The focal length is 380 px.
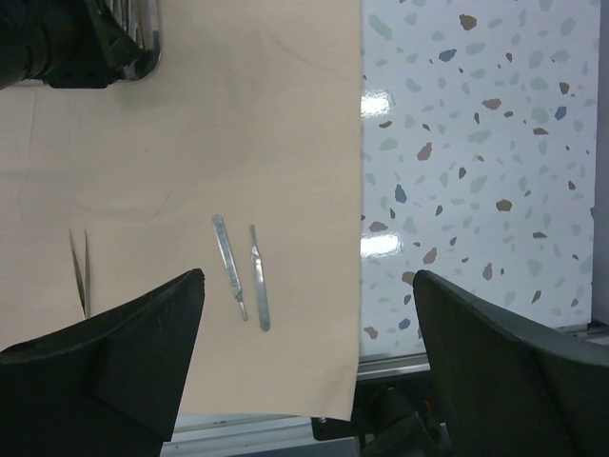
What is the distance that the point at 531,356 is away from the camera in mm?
70

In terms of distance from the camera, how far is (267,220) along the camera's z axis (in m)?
0.412

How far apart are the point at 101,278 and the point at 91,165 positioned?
124mm

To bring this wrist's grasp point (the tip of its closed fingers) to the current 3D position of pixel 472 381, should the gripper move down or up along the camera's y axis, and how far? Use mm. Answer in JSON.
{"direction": "down", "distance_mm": 20}

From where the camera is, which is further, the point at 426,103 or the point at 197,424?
the point at 197,424

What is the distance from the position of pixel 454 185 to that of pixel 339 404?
0.963 feet

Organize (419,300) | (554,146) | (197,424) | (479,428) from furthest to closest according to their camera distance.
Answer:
(197,424)
(554,146)
(419,300)
(479,428)

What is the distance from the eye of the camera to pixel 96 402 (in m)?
0.075

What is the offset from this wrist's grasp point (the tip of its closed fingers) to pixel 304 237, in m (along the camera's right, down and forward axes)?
(-0.007, -0.014, 0.269)

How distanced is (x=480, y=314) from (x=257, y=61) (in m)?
0.360

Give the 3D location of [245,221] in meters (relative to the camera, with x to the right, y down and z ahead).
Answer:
(-0.072, -0.014, 0.411)

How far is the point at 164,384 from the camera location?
108 mm

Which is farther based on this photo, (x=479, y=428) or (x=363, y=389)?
(x=363, y=389)

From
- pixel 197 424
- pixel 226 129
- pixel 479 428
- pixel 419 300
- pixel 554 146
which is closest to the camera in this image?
pixel 479 428

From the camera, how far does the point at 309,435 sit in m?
0.465

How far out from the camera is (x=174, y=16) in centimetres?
36.7

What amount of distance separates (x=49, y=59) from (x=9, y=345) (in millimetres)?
345

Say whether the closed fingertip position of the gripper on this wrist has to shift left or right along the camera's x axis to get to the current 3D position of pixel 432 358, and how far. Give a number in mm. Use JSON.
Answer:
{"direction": "right", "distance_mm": 42}

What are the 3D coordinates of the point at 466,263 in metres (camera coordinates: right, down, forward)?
(0.182, 0.034, 0.439)

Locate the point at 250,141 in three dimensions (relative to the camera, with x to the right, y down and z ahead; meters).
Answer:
(-0.065, -0.098, 0.395)

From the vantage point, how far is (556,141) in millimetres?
417

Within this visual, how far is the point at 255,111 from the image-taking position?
1.279 ft

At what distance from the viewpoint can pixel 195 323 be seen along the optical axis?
0.452 feet

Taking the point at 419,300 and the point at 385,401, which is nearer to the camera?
the point at 419,300

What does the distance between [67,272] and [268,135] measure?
26.8 centimetres

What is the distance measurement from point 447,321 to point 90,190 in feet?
1.315

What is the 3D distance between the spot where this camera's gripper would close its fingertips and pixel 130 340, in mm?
74
